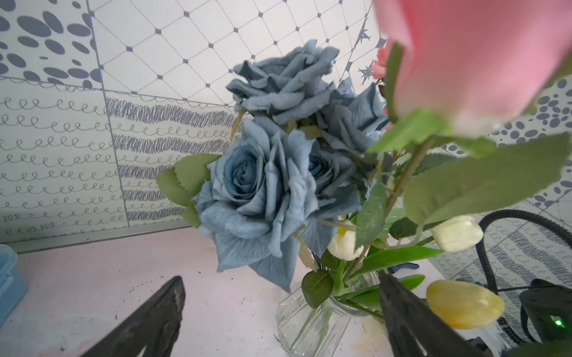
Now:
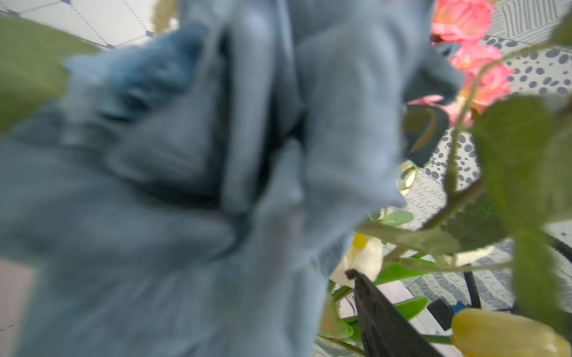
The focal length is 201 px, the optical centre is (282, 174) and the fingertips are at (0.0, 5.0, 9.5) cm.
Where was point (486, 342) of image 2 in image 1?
[444, 299]
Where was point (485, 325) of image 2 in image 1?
[444, 288]
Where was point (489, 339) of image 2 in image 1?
[446, 297]
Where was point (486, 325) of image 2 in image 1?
[445, 289]
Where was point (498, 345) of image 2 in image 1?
[450, 300]
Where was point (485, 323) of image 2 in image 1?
[445, 288]
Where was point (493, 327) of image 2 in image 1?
[449, 290]
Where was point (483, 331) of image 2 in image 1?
[442, 292]
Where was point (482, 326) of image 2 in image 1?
[443, 289]
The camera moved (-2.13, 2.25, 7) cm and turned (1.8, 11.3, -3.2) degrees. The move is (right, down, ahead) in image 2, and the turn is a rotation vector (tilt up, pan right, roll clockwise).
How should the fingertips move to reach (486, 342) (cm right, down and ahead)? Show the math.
In image 1: (444, 299)
Lens distortion: small
Corrected for the turn = (444, 299) rotated by (-1.8, -11.3, 3.2) degrees = (383, 299)
Parallax in x = 383 - 486 = -103 px
Pixels from centre = 383 - 282 = 101 px
Depth = (focal length * move right - pixels from centre * move ahead) / parallax = (201 * (-2.13) - 101 * 7) / (-103) = (-428.13 - 707) / (-103) = -1135.13 / (-103) = 11.0 cm
Right of the camera ≈ 11.3 cm
Down from the camera ≈ 8.7 cm
Offset = (right, down, depth) - fingertips = (11.3, 8.7, 11.0) - (0.0, 5.0, 9.5) = (11.3, 3.7, 1.5) cm
Between the fingers? no
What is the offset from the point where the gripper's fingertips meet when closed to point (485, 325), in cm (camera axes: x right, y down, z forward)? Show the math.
In image 1: (444, 288)
Lens distortion: small
Corrected for the turn = (444, 288) rotated by (-1.8, -11.3, 3.2) degrees = (383, 289)
Parallax in x = 383 - 485 = -102 px
Pixels from centre = 383 - 282 = 101 px
Depth = (focal length * move right - pixels from centre * move ahead) / parallax = (201 * (-2.13) - 101 * 7) / (-102) = (-428.13 - 707) / (-102) = -1135.13 / (-102) = 11.1 cm
Right of the camera ≈ 11.3 cm
Down from the camera ≈ 7.8 cm
Offset = (right, down, depth) - fingertips = (11.3, 7.8, 11.1) - (0.0, 5.0, 9.5) = (11.3, 2.8, 1.6) cm
Between the fingers? no
